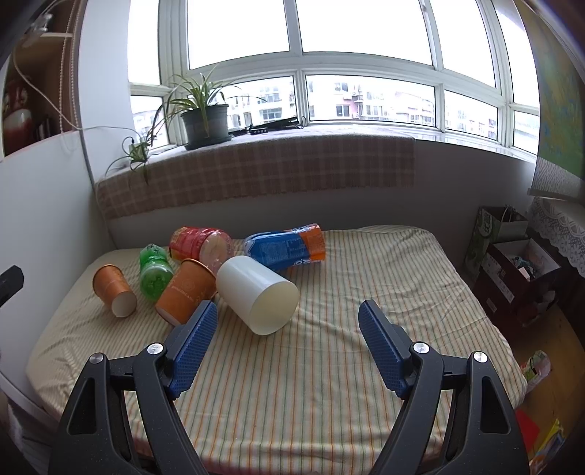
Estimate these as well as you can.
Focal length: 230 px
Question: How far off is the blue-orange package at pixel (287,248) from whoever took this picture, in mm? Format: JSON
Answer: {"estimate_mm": 334}

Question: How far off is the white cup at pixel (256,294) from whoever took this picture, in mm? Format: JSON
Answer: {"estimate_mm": 225}

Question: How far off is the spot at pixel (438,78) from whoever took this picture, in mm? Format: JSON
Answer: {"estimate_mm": 848}

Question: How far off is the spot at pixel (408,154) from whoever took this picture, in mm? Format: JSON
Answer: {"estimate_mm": 455}

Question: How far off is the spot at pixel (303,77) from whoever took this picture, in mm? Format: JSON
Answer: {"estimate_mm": 950}

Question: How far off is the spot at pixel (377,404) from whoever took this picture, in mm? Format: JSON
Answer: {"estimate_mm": 164}

